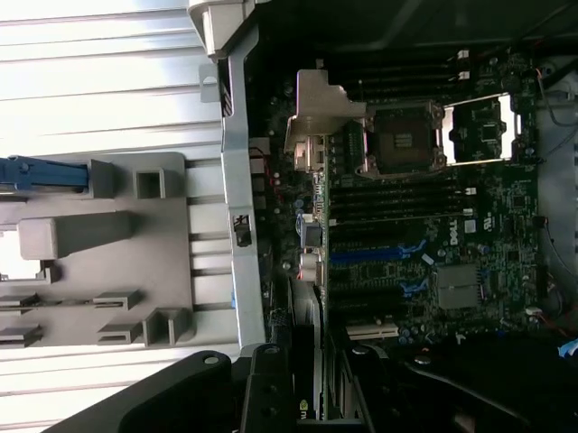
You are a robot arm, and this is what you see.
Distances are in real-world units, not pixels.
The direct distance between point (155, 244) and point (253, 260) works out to 0.204 metres.
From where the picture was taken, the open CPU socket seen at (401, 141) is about 0.366 metres away.
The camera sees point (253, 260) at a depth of 0.223 metres.
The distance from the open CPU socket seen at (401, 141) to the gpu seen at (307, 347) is 0.287 metres.
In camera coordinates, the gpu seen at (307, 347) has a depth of 0.134 metres.
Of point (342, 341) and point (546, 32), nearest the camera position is point (342, 341).
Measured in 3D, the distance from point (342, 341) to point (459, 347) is 0.311 metres.
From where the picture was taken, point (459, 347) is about 0.368 metres away.
